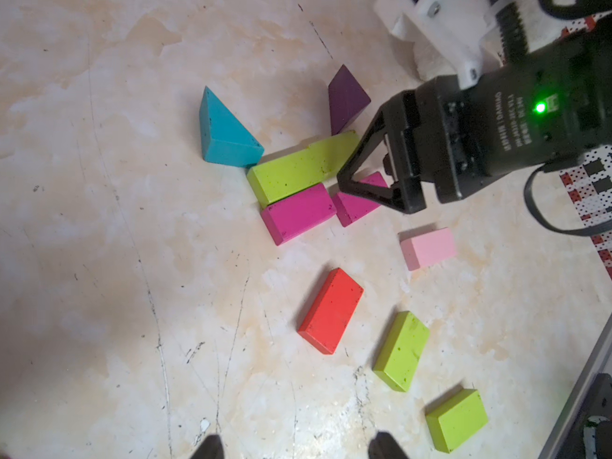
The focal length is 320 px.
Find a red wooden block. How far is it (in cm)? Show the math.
Pixel: (324, 326)
Endpoints: (313, 345), (350, 278)
Apparent span = sqrt((350 - 313)**2 + (345 - 278)**2) = 77 px
Actual span ~ 6.2 cm
Distance from the camera = focal length * actual span / apparent span = 320 * 6.2 / 77 = 25.8 cm
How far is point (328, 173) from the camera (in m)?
0.275
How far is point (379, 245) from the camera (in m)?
0.303
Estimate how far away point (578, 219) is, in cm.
49.4
